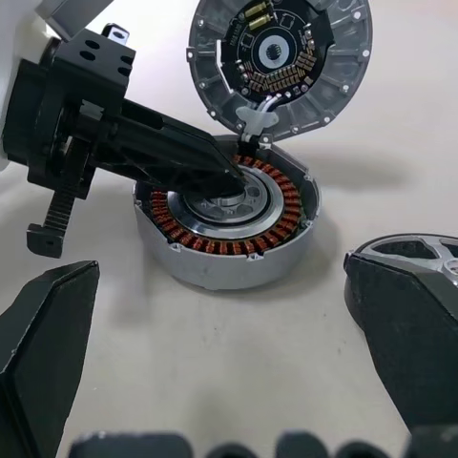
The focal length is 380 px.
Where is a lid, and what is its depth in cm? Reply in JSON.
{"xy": [277, 66], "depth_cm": 19.9}
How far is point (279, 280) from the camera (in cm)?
18.3
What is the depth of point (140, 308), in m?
0.175
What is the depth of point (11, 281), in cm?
18.7
